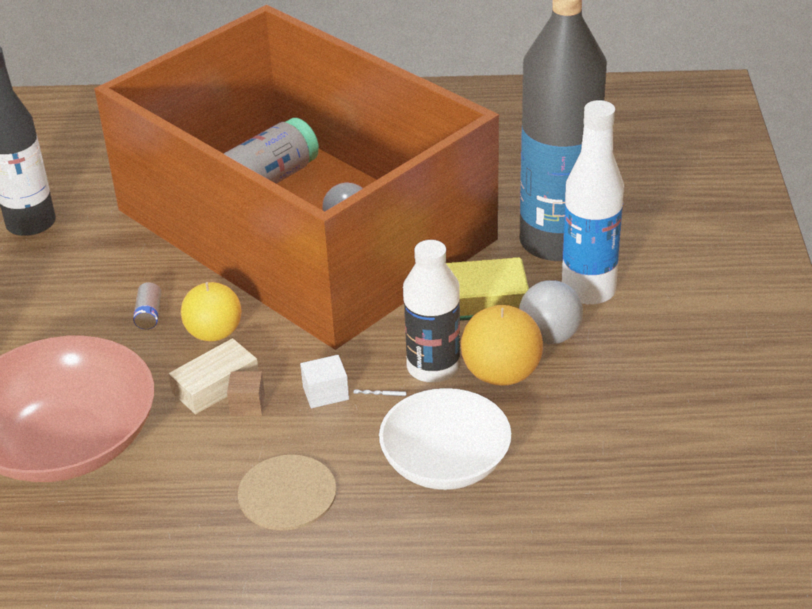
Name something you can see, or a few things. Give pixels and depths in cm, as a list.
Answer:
- ball (553,310): 148.4 cm

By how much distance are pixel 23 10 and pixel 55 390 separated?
2.57m

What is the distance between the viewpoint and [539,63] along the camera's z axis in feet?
4.91

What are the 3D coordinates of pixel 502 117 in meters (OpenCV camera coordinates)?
(0.125, -0.242, 1.872)

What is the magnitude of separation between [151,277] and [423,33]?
2.14 metres

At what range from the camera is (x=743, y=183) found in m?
1.74

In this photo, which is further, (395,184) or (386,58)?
(386,58)

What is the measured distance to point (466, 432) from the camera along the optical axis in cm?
142.2

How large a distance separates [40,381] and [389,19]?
2394 mm

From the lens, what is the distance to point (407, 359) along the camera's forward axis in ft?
4.92

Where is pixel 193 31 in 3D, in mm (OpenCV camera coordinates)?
(-543, -699, 3696)

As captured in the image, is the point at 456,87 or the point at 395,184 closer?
the point at 395,184

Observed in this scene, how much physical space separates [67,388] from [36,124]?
1.783ft

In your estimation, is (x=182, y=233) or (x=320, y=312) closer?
(x=320, y=312)

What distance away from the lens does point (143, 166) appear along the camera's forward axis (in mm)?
1642

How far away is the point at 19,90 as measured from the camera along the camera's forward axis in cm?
196.5

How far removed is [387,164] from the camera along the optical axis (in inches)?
68.37

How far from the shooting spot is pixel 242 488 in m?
1.38
